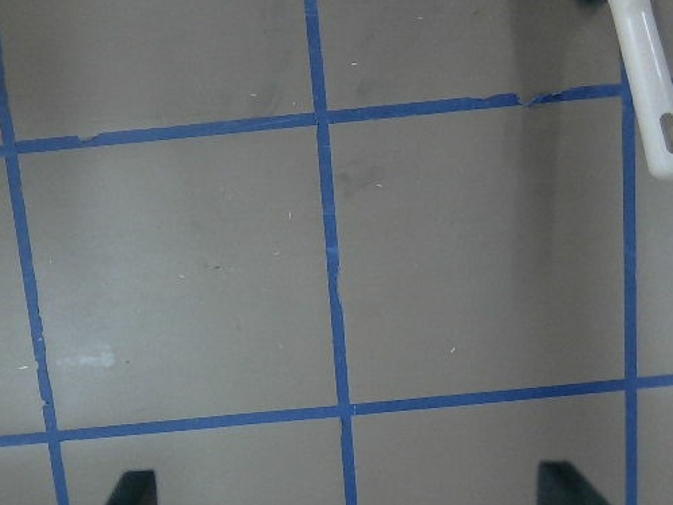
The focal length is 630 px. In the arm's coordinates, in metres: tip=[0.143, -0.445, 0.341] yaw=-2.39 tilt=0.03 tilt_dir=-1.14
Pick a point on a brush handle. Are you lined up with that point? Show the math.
Brush handle: pixel (660, 119)
Spot straight below the gripper: (311, 293)
Gap right in the picture: about 0.227 m
Gap up in the picture: about 0.122 m
Picture right, in the arm's axes = (cos(yaw), sin(yaw)) = (cos(-2.39), sin(-2.39)) = (-0.731, -0.683)
Picture up, in the arm's axes = (-sin(yaw), cos(yaw)) = (0.683, -0.731)
Move = gap right * picture right + gap up * picture up = 0.227 * (-0.731, -0.683) + 0.122 * (0.683, -0.731) = (-0.083, -0.244) m
New position = tip + move = (0.143, -0.445) + (-0.083, -0.244) = (0.060, -0.689) m
Distance to move = sqrt((-0.083)^2 + (-0.244)^2) = 0.258 m
Lined up (within 0.02 m)? 0.258 >= 0.02, so no
